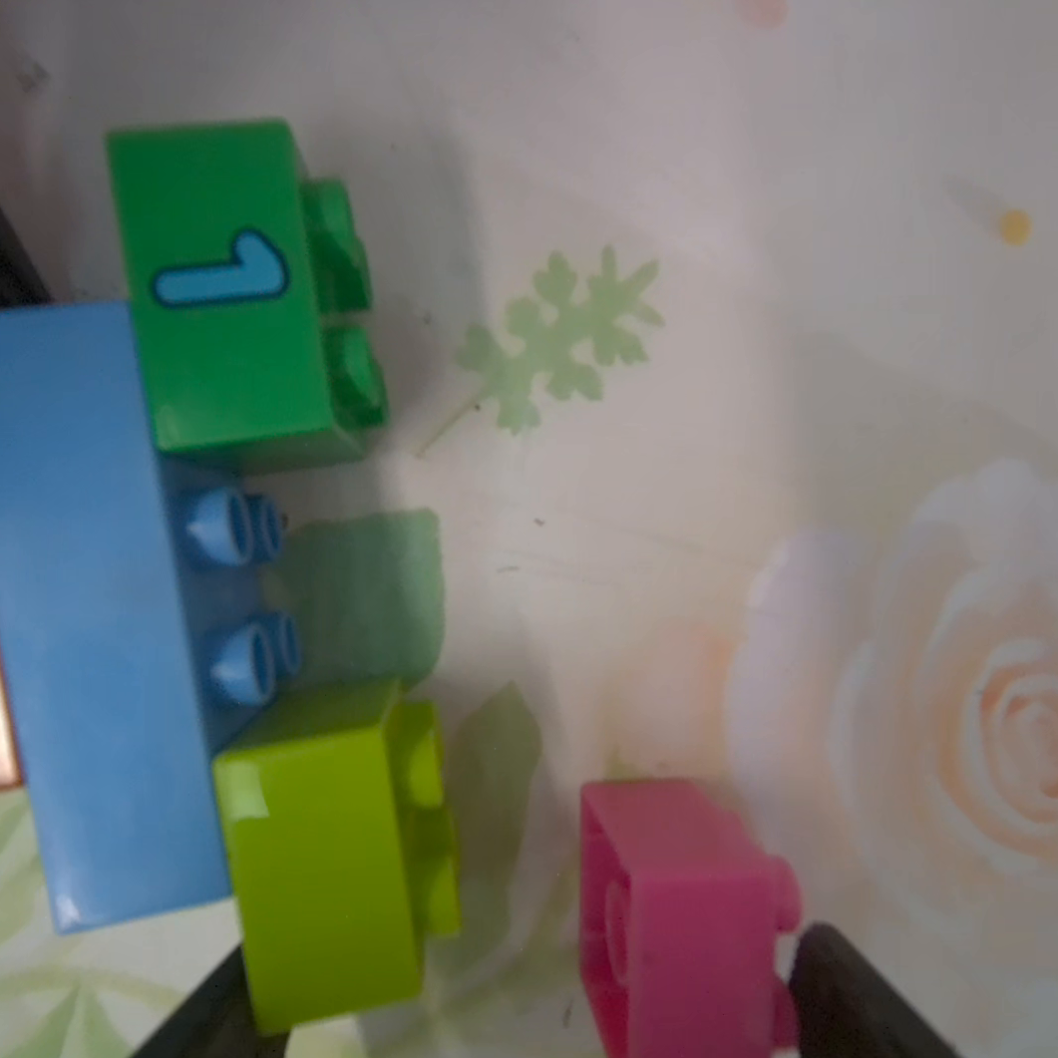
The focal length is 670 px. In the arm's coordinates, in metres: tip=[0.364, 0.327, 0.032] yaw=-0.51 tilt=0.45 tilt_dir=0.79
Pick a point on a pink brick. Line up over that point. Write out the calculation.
Pink brick: at (687, 909)
Going straight down, the gripper lands at: (528, 880)
Error right in the image ≈ 0.016 m
Error up in the image ≈ 0.012 m (measured parallel to the ground, though from here the point appears below the landing spot)
Image right, in the arm's axes = (cos(yaw), sin(yaw)) = (cos(-0.51), sin(-0.51)) = (0.873, -0.488)
Image up, in the arm's axes = (-sin(yaw), cos(yaw)) = (0.488, 0.873)
Move = error right × image right + error up × image up = 0.016 × (0.873, -0.488) + 0.012 × (0.488, 0.873) = (0.020, 0.003) m
Goal = tip + move = (0.364, 0.327) + (0.020, 0.003) = (0.384, 0.330) m
Distance to move = √(0.020² + 0.003²) = 0.02022 m
Lined up before moving (within 0.02 m)? 0.02022 ≥ 0.02, so no
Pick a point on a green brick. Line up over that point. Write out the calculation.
Green brick: at (261, 374)
Going straight down, the gripper lands at: (528, 880)
Error right in the image ≈ -0.034 m
Error up in the image ≈ 0.071 m
Image right, in the arm's axes = (cos(yaw), sin(yaw)) = (cos(-0.51), sin(-0.51)) = (0.873, -0.488)
Image up, in the arm's axes = (-sin(yaw), cos(yaw)) = (0.488, 0.873)
Move = error right × image right + error up × image up = -0.034 × (0.873, -0.488) + 0.071 × (0.488, 0.873) = (0.005, 0.079) m
Goal = tip + move = (0.364, 0.327) + (0.005, 0.079) = (0.369, 0.406) m
Distance to move = √(0.005² + 0.079²) = 0.079 m
Lined up before moving (within 0.02 m)? 0.079 ≥ 0.02, so no
